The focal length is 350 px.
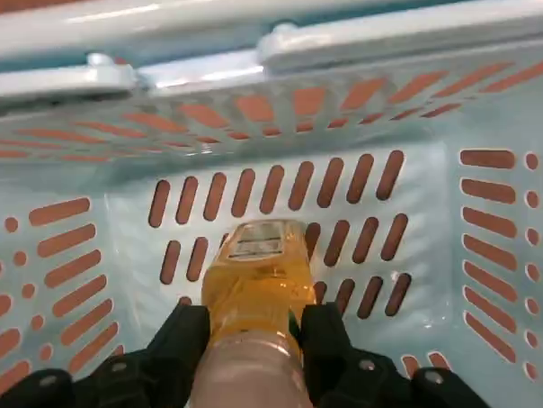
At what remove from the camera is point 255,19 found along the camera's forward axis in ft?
0.253

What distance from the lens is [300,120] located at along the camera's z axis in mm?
174

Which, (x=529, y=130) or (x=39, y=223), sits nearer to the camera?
(x=529, y=130)

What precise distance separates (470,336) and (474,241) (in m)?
0.069

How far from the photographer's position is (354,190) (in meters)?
0.257

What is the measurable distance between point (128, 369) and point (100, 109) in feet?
0.242

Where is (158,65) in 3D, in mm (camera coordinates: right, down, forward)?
(-29, -36, 90)

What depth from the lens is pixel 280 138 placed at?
0.247 metres

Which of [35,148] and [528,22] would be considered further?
[35,148]

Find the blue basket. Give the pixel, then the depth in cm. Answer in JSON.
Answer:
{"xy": [494, 213], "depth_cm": 20.0}

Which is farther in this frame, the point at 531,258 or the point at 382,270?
the point at 382,270

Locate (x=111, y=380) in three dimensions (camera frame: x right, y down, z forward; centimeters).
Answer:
(-4.3, 4.7, 9.3)

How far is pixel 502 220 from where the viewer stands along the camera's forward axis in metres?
0.193

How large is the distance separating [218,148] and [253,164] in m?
0.028

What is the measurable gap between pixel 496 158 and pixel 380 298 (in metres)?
0.134

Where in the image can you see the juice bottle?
(256,281)

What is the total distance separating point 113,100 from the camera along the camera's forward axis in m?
0.094

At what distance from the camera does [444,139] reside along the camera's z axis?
239mm

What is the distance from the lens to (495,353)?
0.691 ft
